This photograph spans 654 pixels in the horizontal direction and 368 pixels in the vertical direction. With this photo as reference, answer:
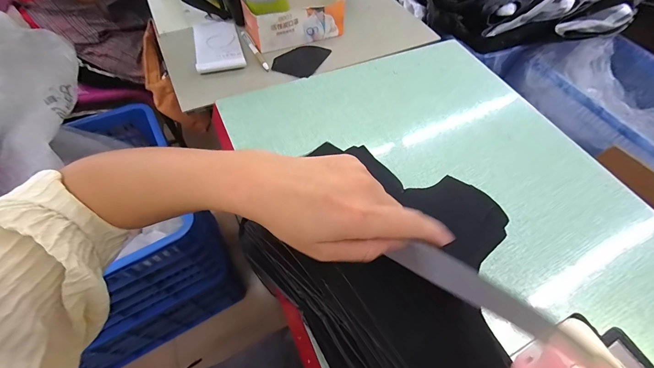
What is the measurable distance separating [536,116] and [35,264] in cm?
67.3

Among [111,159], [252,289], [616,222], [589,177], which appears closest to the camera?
[111,159]

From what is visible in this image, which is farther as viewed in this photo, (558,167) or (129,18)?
(129,18)

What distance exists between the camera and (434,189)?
11.41 inches

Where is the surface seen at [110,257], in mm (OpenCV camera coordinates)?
(-197, 67, 264)

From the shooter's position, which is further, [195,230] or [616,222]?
[195,230]

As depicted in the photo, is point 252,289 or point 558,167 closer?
point 558,167

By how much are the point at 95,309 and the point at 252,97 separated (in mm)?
361

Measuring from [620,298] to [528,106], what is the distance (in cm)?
33.0

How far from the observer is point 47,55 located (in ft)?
1.94

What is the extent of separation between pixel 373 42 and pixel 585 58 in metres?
0.75

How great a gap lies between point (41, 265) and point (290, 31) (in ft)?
1.71

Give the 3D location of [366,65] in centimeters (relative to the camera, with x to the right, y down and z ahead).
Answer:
(7.5, -22.6, 55.6)

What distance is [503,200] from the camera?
1.378 feet

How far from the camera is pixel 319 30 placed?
1.938 feet

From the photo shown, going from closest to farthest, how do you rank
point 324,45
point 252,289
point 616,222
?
1. point 616,222
2. point 324,45
3. point 252,289

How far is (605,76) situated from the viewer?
905 mm

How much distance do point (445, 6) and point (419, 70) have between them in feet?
1.50

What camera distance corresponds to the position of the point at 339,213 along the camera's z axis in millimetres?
175

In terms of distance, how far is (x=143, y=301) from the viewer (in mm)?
670

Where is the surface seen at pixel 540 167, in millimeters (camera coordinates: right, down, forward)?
(333, -25, 454)

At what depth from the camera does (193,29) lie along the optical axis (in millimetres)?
604

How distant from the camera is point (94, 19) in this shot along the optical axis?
2.576 ft
